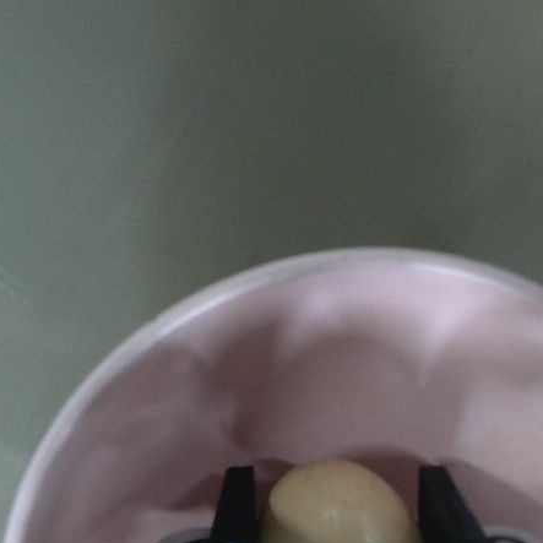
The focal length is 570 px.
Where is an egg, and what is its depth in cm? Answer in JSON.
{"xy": [338, 530], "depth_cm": 12.3}
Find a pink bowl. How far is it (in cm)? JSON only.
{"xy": [395, 360], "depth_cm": 14.2}
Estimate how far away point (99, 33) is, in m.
0.143
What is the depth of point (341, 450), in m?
0.153
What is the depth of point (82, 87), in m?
0.144
